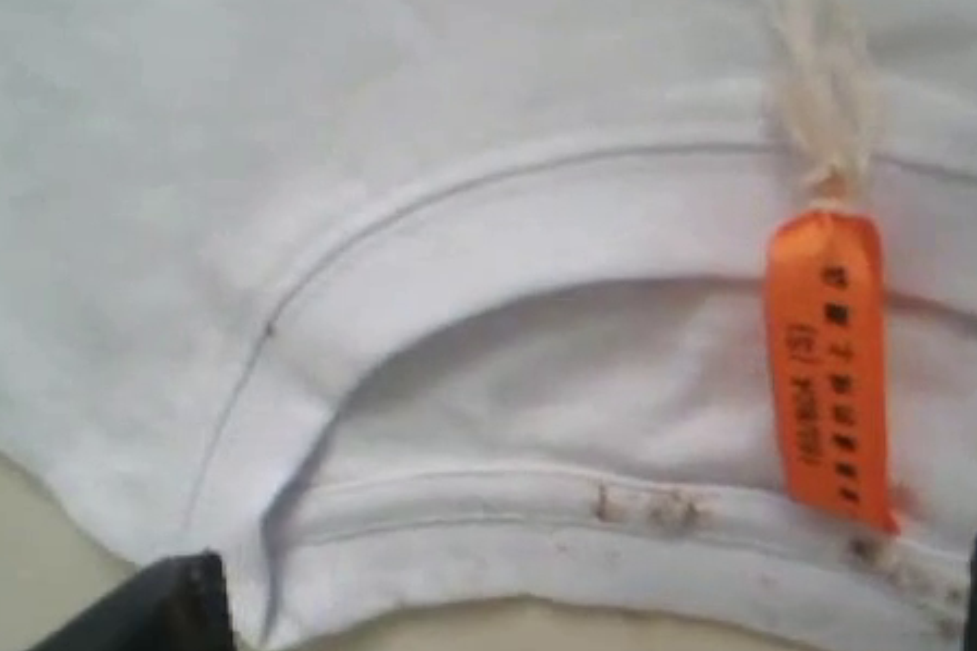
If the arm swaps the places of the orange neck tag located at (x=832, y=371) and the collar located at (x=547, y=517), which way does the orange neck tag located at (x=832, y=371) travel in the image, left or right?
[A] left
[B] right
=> [A] left
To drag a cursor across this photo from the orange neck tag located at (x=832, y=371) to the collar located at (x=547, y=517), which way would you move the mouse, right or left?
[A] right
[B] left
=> [B] left
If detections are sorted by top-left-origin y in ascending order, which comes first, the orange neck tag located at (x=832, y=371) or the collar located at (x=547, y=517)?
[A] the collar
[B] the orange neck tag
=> [B] the orange neck tag
